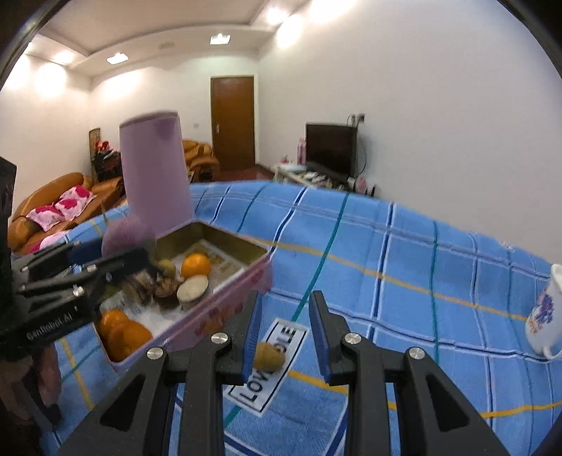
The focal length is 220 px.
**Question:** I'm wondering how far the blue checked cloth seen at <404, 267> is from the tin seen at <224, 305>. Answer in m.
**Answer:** Approx. 0.229 metres.

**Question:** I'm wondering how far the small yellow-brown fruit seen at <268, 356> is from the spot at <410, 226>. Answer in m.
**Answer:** Approx. 0.263 metres.

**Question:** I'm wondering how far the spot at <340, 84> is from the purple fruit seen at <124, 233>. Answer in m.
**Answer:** Approx. 2.156 metres.

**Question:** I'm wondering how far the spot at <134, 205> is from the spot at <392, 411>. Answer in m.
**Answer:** Approx. 0.457 metres.

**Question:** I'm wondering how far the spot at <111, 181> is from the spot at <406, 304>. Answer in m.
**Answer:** Approx. 3.937 metres.

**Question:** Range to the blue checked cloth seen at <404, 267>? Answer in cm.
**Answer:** Approx. 25.8 centimetres.

